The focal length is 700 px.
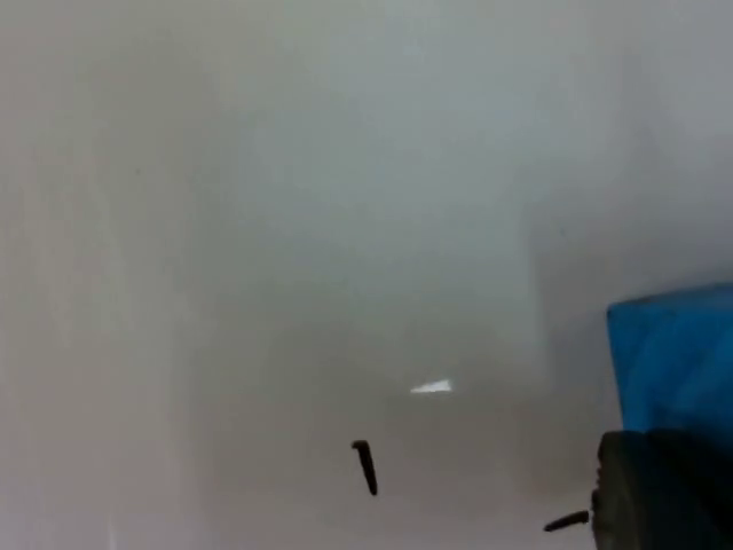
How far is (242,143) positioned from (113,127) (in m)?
0.022

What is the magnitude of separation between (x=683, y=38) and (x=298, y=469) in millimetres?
119

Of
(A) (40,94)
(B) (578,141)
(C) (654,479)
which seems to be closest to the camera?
(C) (654,479)

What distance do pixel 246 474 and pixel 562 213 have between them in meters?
0.079

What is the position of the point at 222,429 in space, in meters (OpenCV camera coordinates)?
(-0.026, 0.025, 0.125)

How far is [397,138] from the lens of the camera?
134 mm

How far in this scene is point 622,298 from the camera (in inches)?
5.67

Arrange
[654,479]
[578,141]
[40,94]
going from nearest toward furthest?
1. [654,479]
2. [40,94]
3. [578,141]

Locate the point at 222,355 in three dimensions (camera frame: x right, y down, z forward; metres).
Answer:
(-0.026, 0.012, 0.125)

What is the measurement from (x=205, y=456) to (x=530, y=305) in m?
0.068

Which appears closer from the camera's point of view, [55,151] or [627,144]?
[55,151]

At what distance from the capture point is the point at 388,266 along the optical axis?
0.133m

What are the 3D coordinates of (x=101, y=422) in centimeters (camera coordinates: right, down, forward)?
(-4.6, 2.3, 12.0)

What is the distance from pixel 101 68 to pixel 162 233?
0.030 m

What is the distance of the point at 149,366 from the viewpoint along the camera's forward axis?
4.81 inches

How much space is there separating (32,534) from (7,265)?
45 mm

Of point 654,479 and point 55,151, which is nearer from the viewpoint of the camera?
point 654,479

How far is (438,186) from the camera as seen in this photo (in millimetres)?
136

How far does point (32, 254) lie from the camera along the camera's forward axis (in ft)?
0.390

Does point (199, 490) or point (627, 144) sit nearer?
point (199, 490)

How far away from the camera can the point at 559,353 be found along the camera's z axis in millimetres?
140

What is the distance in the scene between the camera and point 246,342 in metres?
0.126

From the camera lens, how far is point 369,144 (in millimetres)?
133
